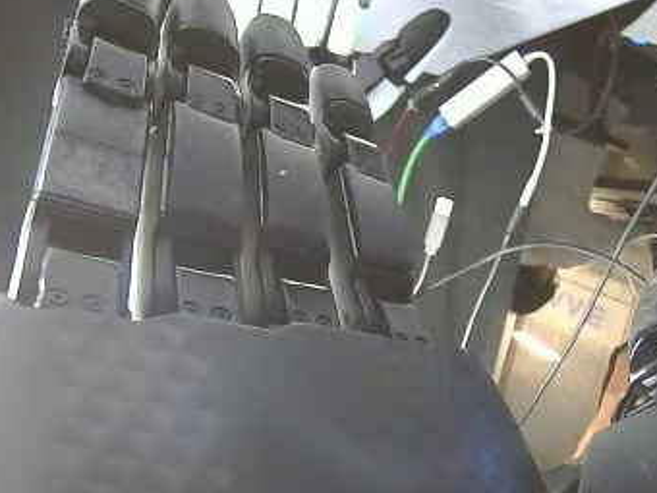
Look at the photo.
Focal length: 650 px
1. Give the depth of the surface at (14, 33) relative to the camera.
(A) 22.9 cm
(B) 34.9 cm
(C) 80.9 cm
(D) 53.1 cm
(C)
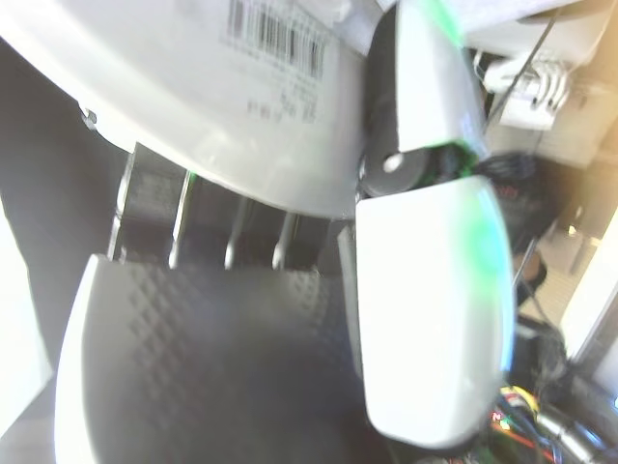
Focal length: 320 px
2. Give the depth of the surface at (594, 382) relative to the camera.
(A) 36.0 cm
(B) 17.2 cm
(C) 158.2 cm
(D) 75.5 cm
(A)
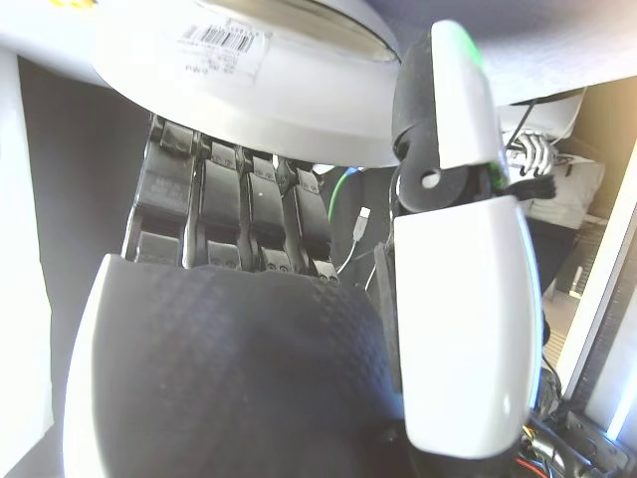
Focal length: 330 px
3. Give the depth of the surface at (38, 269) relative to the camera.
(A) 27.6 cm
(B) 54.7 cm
(B)
